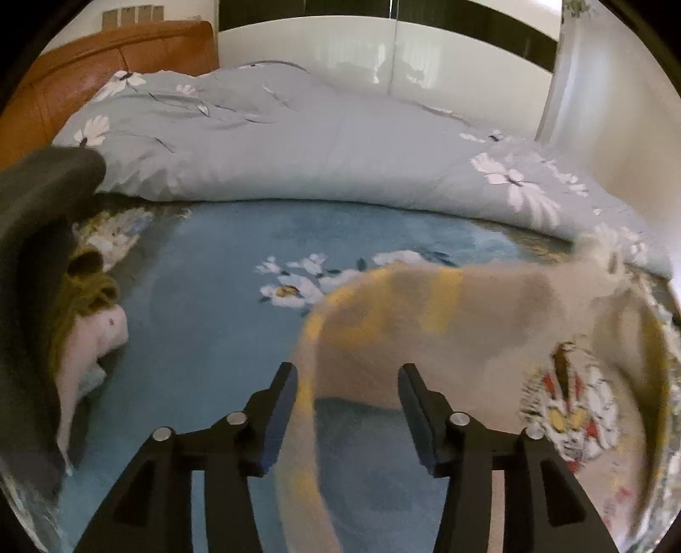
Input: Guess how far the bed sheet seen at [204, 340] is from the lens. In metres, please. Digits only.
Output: 0.245
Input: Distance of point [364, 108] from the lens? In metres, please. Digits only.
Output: 0.678
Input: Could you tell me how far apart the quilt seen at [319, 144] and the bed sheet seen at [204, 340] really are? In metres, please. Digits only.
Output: 0.396
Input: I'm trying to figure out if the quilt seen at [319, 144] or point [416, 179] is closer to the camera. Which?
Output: point [416, 179]
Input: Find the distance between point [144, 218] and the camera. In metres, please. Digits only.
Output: 0.385
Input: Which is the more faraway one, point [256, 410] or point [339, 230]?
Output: point [339, 230]
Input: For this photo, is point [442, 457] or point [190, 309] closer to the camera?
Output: point [442, 457]
